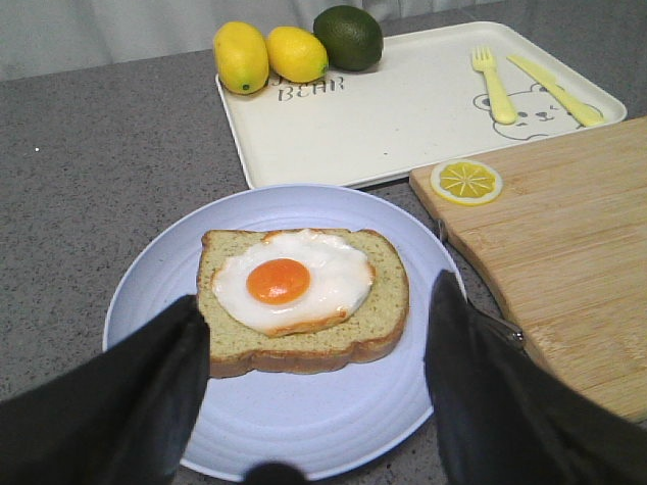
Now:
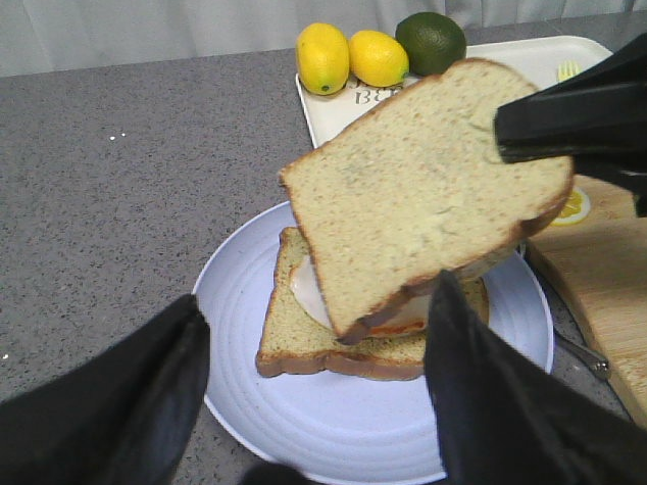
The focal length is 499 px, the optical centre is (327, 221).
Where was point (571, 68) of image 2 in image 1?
[484, 53]
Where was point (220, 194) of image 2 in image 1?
[141, 203]
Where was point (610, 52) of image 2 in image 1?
[520, 36]
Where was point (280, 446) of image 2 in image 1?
[207, 452]
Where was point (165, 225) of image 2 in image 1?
[84, 239]
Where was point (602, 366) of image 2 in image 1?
[517, 335]
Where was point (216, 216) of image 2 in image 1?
[138, 226]
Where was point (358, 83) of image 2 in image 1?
[280, 80]
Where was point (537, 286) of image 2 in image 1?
[453, 266]
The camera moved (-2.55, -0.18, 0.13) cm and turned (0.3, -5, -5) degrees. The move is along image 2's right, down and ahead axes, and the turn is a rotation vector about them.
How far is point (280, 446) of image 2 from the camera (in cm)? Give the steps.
Same point in image 1: (207, 452)
Lens distortion: small
Corrected for the turn = (207, 452) rotated by (-0.3, 5, 5) degrees = (233, 442)
Shift in x = 233 - 280 = -47 px
Pixels from centre = 233 - 327 = -94 px
Depth = (focal length * move right - pixels from centre * move ahead) / shift = (499 * (-2.55) - (-94) * 0.13) / (-47) = (-1272.45 - (-12.22)) / (-47) = -1260.23 / (-47) = 26.8 cm
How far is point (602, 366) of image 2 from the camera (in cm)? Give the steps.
Same point in image 1: (517, 335)
Lens distortion: small
Corrected for the turn = (517, 335) rotated by (-0.3, 5, 5) degrees = (558, 361)
Shift in x = 558 - 602 = -44 px
Pixels from centre = 558 - 327 = 231 px
Depth = (focal length * move right - pixels from centre * move ahead) / shift = (499 * (-2.55) - 231 * 0.13) / (-44) = (-1272.45 - 30.03) / (-44) = -1302.48 / (-44) = 29.6 cm
